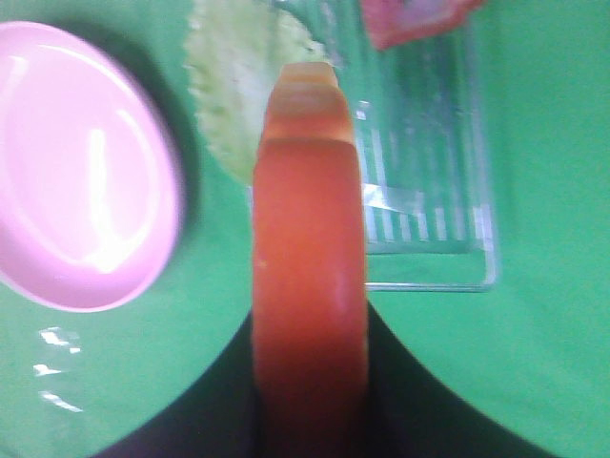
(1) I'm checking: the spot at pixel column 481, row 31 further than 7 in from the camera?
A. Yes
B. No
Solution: A
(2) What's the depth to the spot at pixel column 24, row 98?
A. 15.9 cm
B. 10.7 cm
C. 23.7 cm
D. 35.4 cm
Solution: D
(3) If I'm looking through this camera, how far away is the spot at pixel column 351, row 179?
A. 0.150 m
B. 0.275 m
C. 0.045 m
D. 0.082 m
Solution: D
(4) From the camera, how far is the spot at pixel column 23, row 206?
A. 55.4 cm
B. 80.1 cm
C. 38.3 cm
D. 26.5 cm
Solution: C
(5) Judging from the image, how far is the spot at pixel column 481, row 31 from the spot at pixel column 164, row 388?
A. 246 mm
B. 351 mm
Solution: B
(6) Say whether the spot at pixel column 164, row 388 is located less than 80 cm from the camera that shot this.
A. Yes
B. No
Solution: A
